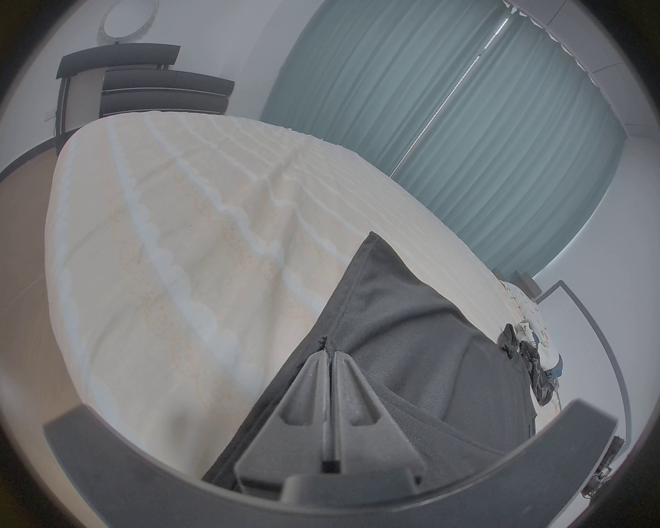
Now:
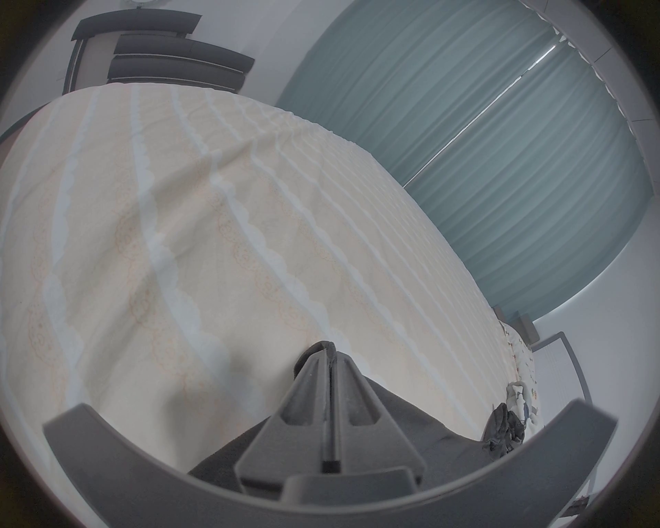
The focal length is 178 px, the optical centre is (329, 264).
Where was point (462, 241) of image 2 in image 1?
[451, 215]
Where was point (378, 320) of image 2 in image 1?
[394, 247]
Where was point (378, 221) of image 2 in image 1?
[378, 199]
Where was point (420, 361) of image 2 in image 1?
[426, 273]
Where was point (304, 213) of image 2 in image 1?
[336, 194]
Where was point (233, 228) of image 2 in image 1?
[310, 200]
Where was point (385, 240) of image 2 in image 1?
[386, 210]
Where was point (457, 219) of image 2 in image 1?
[443, 197]
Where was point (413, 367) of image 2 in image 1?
[422, 275]
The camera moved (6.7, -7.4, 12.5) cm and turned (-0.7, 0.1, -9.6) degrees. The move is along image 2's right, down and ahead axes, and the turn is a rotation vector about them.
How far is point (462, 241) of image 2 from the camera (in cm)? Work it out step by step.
Same point in image 1: (451, 215)
Lens distortion: too large to triangulate
Estimated depth ≈ 120.2 cm
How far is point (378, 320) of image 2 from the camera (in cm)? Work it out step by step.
Same point in image 1: (394, 247)
Lens distortion: small
With the camera's turn undone = (394, 247) rotated by (0.7, -0.1, 9.6) degrees = (396, 256)
Parallax in y = 256 − 320 = -64 px
Pixels from centre = 256 − 264 = -8 px
Depth = (focal length × move down − pixels from centre × move ahead) / parallax = (178 × (-7.4) − (-8) × 12.5) / (-64) = (-1317.2 − (-100)) / (-64) = -1217.2 / (-64) = 19.0 cm
